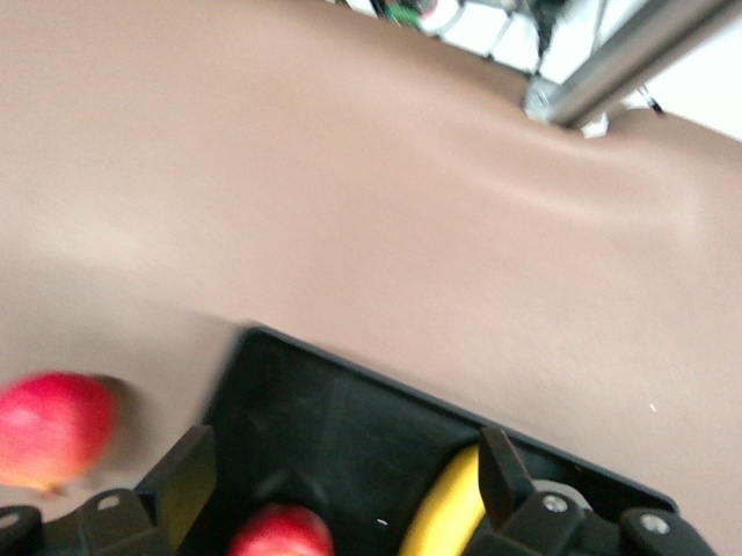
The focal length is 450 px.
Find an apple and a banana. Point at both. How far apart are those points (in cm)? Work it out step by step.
Apple: pixel (282, 534), depth ≈ 30.0 cm
Banana: pixel (446, 519), depth ≈ 33.4 cm
Gap across the image ≈ 11.6 cm
Depth gap = 33.4 − 30.0 = 3.4 cm
Straight-line distance = √(gap across the image² + depth gap²) = √(11.6² + 3.4²) = 12.1 cm
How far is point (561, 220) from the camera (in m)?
0.413
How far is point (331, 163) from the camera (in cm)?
39.1
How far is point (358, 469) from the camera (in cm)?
37.2
